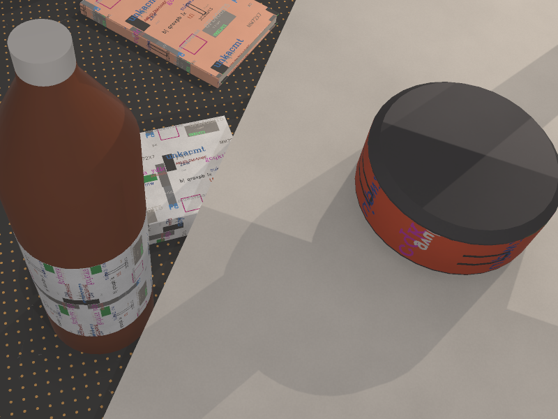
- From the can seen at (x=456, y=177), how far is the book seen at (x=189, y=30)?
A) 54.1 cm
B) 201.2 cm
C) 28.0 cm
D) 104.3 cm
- A
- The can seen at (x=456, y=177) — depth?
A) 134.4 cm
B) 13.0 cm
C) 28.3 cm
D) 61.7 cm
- C
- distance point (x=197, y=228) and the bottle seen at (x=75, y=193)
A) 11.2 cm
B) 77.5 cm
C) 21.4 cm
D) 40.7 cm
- A
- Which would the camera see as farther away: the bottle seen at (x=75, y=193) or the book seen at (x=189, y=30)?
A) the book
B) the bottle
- A
